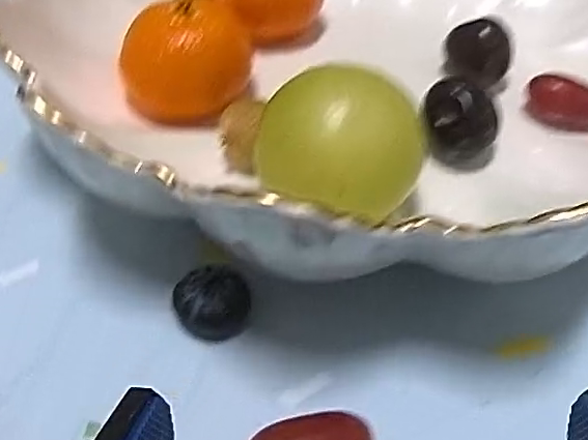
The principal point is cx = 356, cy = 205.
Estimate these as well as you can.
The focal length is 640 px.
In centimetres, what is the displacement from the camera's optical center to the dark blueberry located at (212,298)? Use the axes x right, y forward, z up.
(-4.2, 16.7, -2.0)
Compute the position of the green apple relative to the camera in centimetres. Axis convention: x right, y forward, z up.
(-0.6, 16.3, 2.0)
